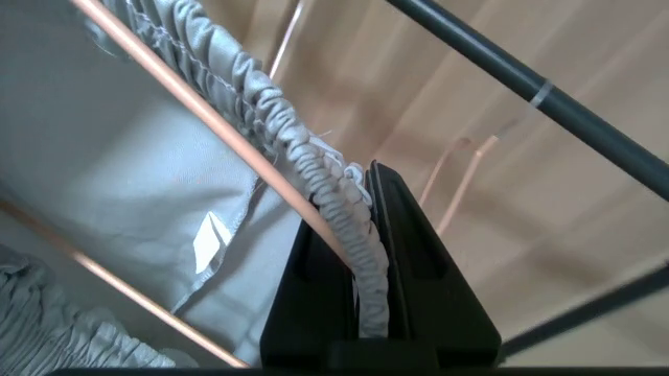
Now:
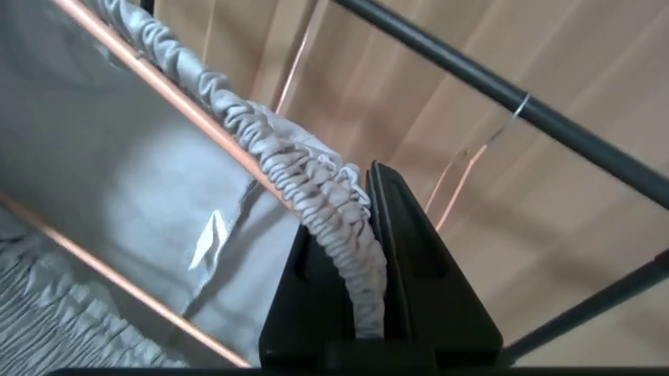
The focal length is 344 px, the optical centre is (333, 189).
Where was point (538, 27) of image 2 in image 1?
[553, 10]
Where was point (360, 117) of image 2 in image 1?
[355, 97]
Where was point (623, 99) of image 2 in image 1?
[632, 92]
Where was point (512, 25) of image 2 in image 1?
[525, 6]
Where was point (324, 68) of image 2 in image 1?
[319, 42]
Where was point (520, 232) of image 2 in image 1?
[512, 221]
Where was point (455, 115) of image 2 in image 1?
[456, 100]
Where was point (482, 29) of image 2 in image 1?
[492, 9]
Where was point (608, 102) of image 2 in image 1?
[616, 94]
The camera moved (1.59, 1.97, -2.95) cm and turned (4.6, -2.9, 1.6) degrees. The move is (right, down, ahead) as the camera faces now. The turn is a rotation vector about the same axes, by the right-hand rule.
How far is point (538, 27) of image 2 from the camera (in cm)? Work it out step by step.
In image 1: (553, 10)
Lens distortion: small
Without the rotation = (553, 10) rotated by (-4.6, 2.9, -1.6) degrees = (564, 32)
Shift in x = 564 − 538 = 26 px
Pixels from centre = 564 − 333 = 231 px
Depth = (focal length × move right − pixels from centre × move ahead) ÷ shift = (344 × 1.59 − 231 × (-2.95)) ÷ 26 = (546.96 − (-681.45)) ÷ 26 = 1228.41 ÷ 26 = 47.2 cm
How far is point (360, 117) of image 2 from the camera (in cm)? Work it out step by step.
In image 1: (355, 97)
Lens distortion: small
Without the rotation = (355, 97) rotated by (-4.6, 2.9, -1.6) degrees = (370, 125)
Shift in x = 370 − 360 = 10 px
Pixels from centre = 370 − 333 = 37 px
Depth = (focal length × move right − pixels from centre × move ahead) ÷ shift = (344 × 1.59 − 37 × (-2.95)) ÷ 10 = (546.96 − (-109.15)) ÷ 10 = 656.11 ÷ 10 = 65.6 cm
